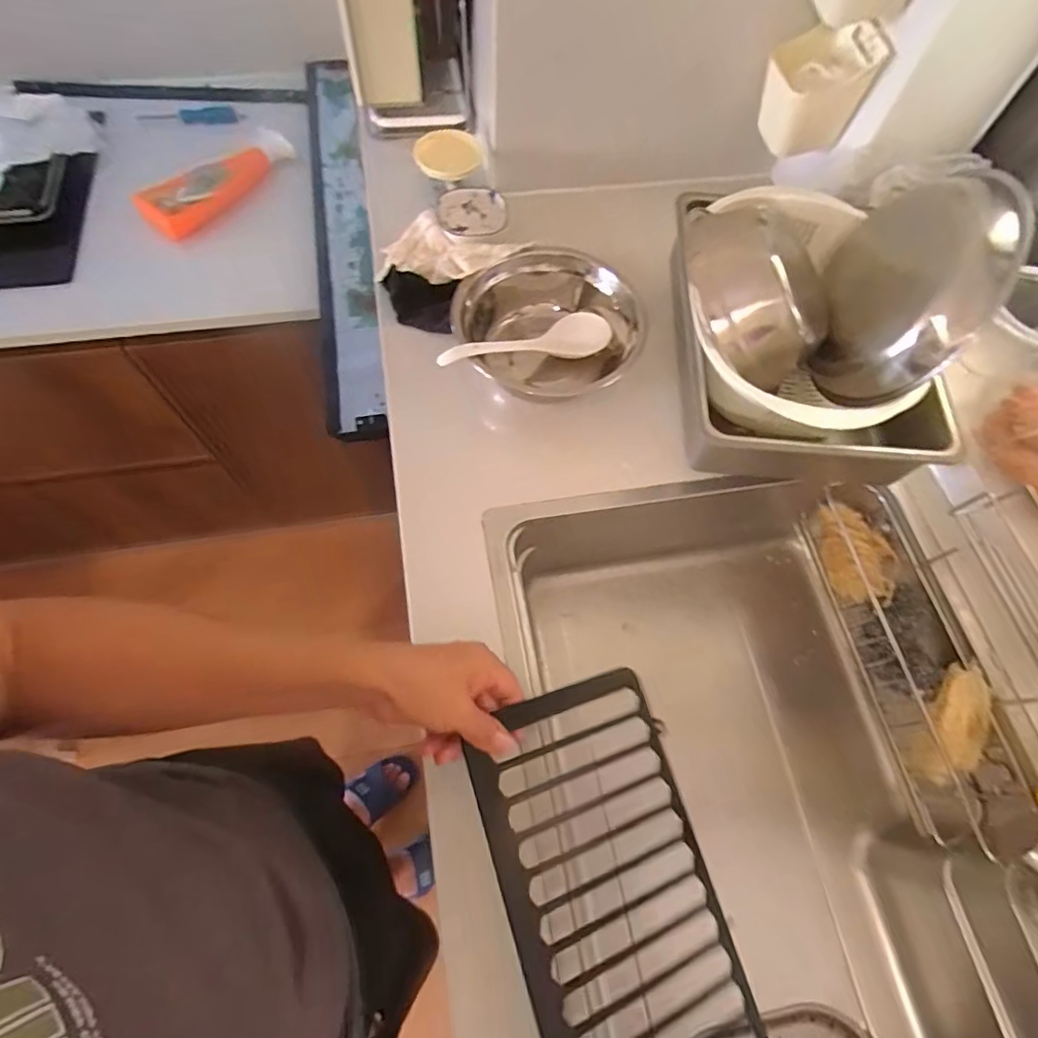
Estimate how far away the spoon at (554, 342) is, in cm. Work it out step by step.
Edge pixels: (436, 363), (611, 328)
Physical span across the view ≈ 19.9 cm
Span in pixels = √((611 − 436)² + (363 − 328)²) = 178 px
Focal length ≈ 550 px
Depth = focal length × physical span / span in pixels = 550 × 19.9 / 178 = 61.5 cm
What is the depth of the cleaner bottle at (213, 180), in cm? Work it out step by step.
Edge pixels: (147, 223), (294, 148)
Physical span across the view ≈ 23.6 cm
Span in pixels = √((294 − 147)² + (223 − 148)²) = 165 px
Depth = focal length × physical span / span in pixels = 550 × 23.6 / 165 = 78.7 cm
